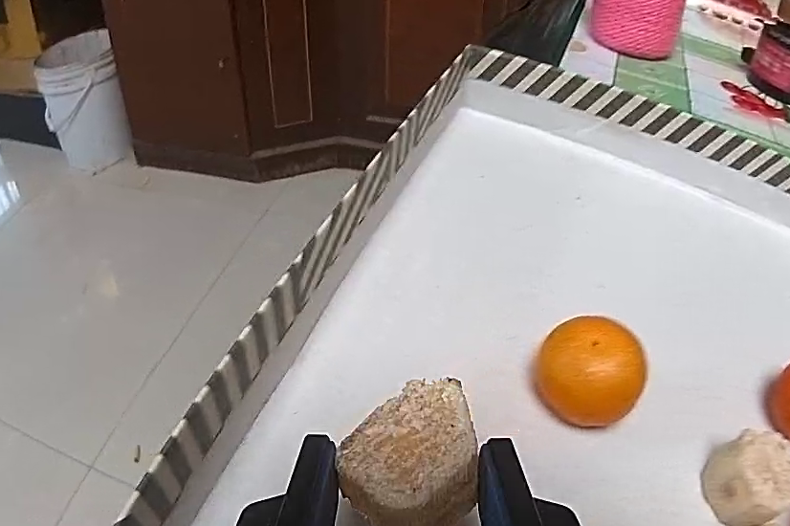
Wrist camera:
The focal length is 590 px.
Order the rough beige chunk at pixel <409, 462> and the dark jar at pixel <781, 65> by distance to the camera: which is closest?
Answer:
the rough beige chunk
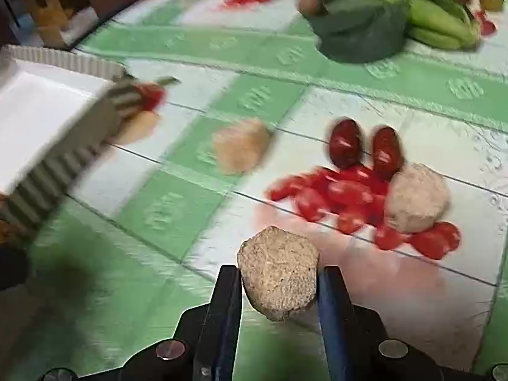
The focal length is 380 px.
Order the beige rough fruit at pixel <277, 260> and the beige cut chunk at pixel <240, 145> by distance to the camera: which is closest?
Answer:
the beige rough fruit
